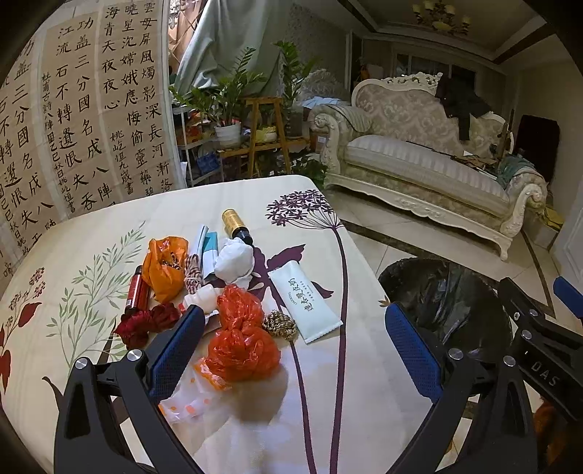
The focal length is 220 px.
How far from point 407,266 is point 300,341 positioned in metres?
0.277

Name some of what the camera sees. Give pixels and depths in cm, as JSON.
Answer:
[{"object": "dark red scrunchie", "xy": [146, 325], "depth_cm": 16.3}, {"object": "orange bag", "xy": [164, 266], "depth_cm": 20.4}, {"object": "gold-capped bottle", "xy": [235, 226], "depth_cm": 27.8}, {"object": "crumpled white tissue", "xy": [235, 261], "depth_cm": 21.7}, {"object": "small woven ball", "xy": [280, 325], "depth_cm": 17.8}, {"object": "pale sachet", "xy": [304, 301], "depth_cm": 20.2}]

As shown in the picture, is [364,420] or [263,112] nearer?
[364,420]

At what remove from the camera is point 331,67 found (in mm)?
3126

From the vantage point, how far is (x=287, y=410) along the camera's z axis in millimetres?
133

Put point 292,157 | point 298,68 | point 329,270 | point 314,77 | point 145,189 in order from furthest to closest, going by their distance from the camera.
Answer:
point 314,77
point 292,157
point 298,68
point 145,189
point 329,270

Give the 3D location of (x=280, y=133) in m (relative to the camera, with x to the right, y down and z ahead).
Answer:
(-0.083, -0.641, 1.172)

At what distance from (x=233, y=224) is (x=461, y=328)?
438 millimetres

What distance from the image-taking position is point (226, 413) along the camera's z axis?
0.127m

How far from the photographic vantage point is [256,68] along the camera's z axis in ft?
3.783

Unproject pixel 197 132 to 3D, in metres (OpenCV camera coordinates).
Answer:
(-0.617, -0.714, 1.197)

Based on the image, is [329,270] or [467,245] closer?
[329,270]

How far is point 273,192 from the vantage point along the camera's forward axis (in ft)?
1.302

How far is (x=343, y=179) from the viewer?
1590 mm

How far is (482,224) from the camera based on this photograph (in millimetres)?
1134

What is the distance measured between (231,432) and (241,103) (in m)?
1.430

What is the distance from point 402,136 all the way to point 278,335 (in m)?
2.034

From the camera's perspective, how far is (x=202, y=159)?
1.299 m
